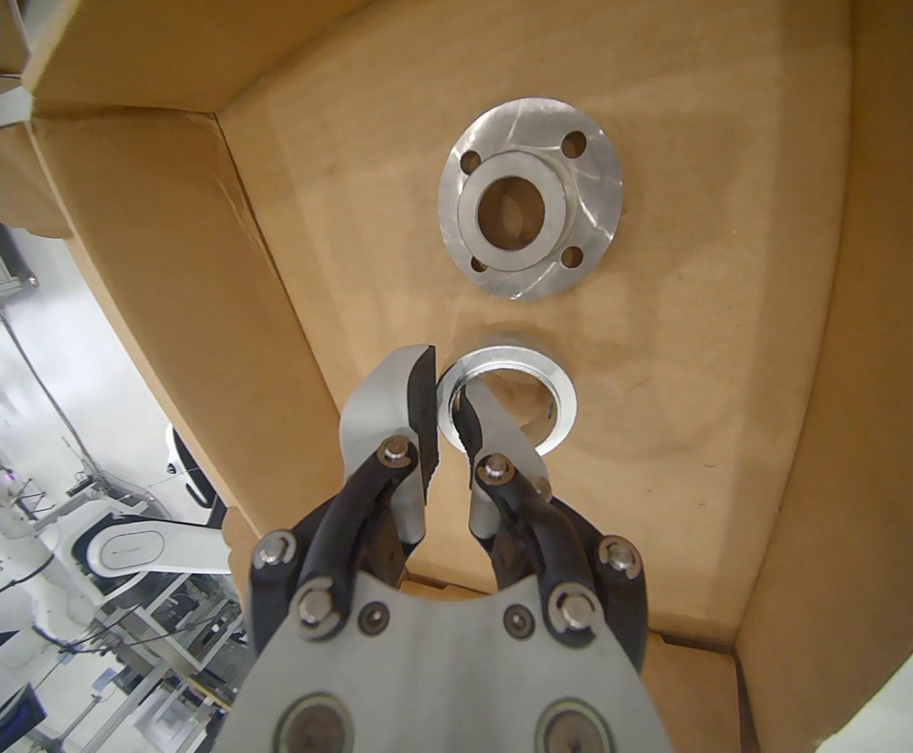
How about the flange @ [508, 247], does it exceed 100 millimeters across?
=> Nope
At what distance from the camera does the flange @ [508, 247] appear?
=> I'd say 10 centimeters.
